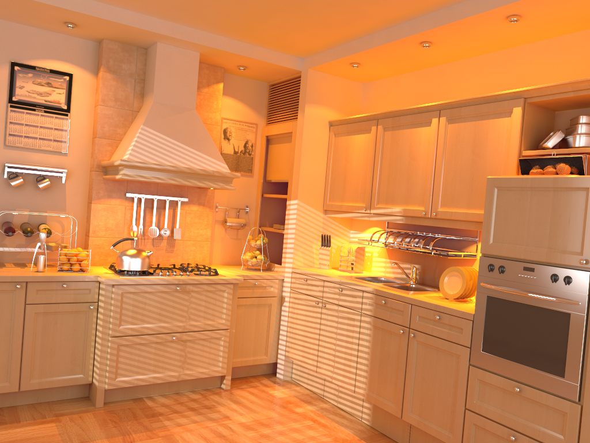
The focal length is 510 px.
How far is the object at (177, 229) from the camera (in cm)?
421.1
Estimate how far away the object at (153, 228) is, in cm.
410.1
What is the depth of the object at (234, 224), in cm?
463.2
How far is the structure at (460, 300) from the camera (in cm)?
320.0
